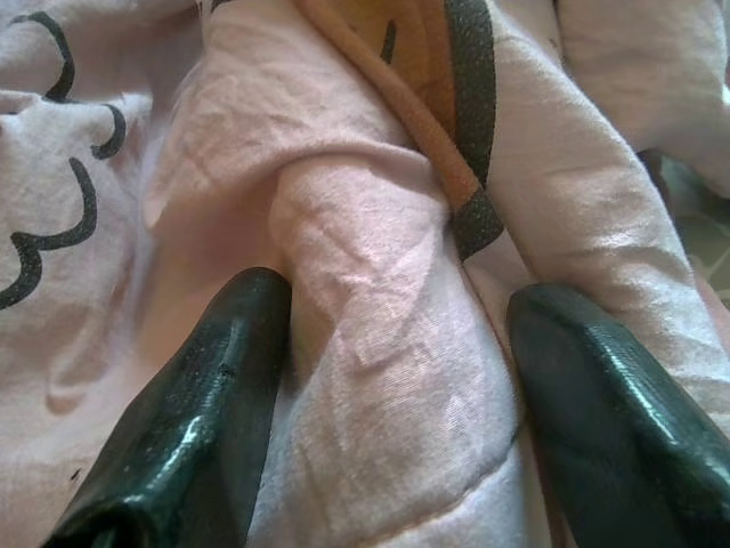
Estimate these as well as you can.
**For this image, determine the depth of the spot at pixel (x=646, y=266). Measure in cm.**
From where the picture was taken, the spot at pixel (x=646, y=266) is about 9.4 centimetres away.

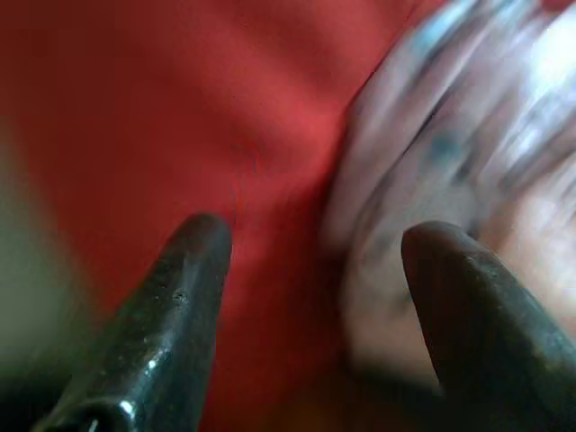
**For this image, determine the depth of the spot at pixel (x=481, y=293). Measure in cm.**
From where the picture was taken, the spot at pixel (x=481, y=293) is about 6.6 centimetres away.

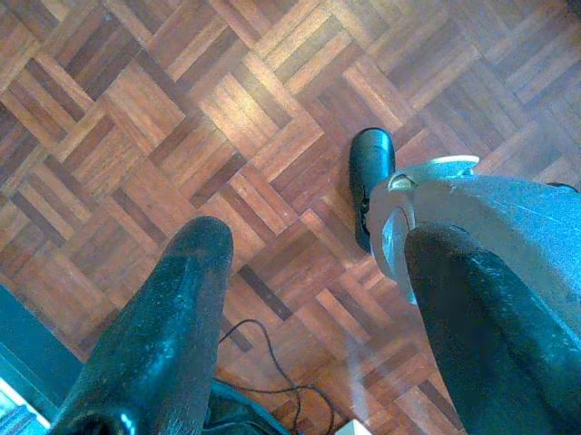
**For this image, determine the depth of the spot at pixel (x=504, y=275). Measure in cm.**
From where the picture was taken, the spot at pixel (x=504, y=275) is about 6.8 centimetres away.

